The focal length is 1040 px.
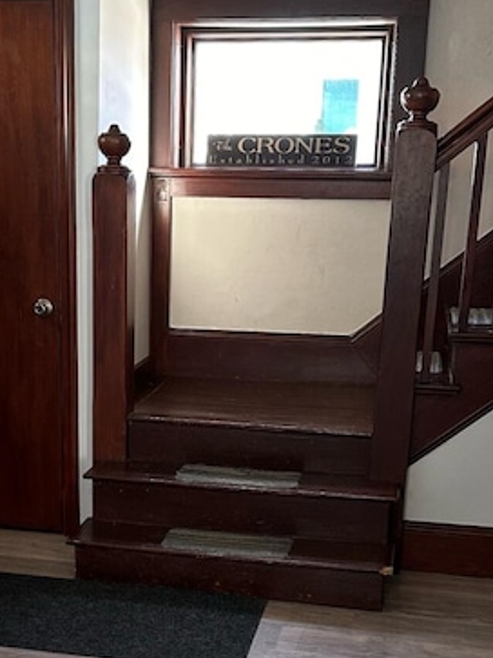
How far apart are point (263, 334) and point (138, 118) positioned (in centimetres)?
105

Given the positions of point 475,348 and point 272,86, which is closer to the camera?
point 475,348

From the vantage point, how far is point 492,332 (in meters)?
3.82

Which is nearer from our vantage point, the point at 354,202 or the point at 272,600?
the point at 272,600

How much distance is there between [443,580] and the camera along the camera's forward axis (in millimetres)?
3807

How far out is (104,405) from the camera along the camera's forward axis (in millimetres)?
3934

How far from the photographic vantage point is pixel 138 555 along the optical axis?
11.9 feet

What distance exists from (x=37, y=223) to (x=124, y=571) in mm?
1372

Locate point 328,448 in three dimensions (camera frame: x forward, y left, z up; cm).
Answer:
(389, -31, -45)

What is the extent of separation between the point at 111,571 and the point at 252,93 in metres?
2.16

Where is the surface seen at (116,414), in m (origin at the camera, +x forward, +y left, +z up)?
(3.93, 0.50, -0.33)

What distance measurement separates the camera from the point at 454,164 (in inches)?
177

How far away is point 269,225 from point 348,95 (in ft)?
2.03

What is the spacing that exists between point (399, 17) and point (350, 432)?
5.66 feet

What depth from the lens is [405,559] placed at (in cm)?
390

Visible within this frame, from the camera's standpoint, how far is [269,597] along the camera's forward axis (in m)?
3.54

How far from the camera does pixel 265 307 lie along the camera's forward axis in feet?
15.2

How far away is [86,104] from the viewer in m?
3.95

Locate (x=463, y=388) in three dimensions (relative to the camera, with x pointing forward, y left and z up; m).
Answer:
(3.83, -0.78, -0.23)

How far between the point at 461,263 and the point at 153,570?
193 cm

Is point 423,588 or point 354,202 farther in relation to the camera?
point 354,202
